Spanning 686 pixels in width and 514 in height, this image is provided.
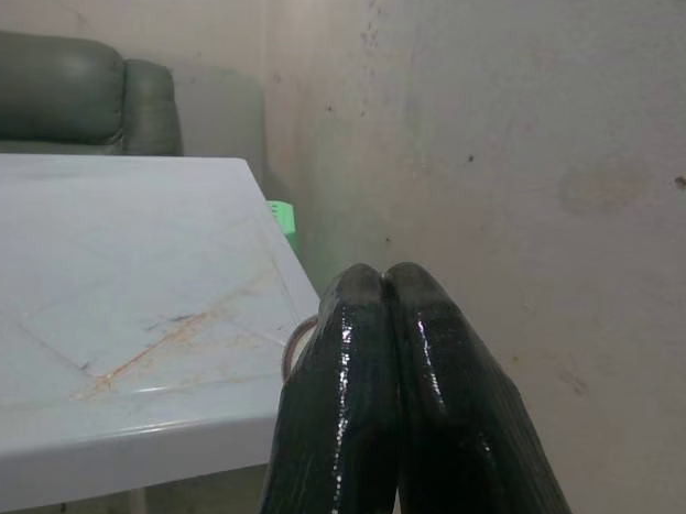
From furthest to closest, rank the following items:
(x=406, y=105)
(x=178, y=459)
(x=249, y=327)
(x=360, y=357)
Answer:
1. (x=406, y=105)
2. (x=249, y=327)
3. (x=178, y=459)
4. (x=360, y=357)

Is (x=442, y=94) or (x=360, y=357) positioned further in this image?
(x=442, y=94)

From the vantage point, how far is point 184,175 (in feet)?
2.761

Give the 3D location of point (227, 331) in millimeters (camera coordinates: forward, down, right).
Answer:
(344, 57, -89)

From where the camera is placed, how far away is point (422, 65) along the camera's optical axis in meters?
0.608

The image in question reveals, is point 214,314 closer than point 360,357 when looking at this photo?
No

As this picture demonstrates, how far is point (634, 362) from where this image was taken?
0.325 m

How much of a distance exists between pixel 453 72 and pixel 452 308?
0.527 meters

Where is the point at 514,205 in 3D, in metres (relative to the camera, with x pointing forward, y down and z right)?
(0.438, -0.051, 0.168)

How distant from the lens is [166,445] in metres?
0.253

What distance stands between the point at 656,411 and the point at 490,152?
0.278m

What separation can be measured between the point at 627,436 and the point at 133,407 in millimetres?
344

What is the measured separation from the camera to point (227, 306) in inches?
14.93

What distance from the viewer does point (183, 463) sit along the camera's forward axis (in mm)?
259

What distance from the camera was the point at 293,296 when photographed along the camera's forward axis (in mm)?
406

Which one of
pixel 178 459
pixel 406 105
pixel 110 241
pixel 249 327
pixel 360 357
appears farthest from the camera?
pixel 406 105

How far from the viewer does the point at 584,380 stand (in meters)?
0.368

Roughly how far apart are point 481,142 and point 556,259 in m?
0.163

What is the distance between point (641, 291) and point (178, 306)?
0.353m

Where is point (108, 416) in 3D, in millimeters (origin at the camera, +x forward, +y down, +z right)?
(257, 92, -135)

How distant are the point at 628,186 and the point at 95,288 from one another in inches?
17.11

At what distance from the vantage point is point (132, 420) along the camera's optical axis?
0.838ft

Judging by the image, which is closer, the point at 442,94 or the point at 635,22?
the point at 635,22
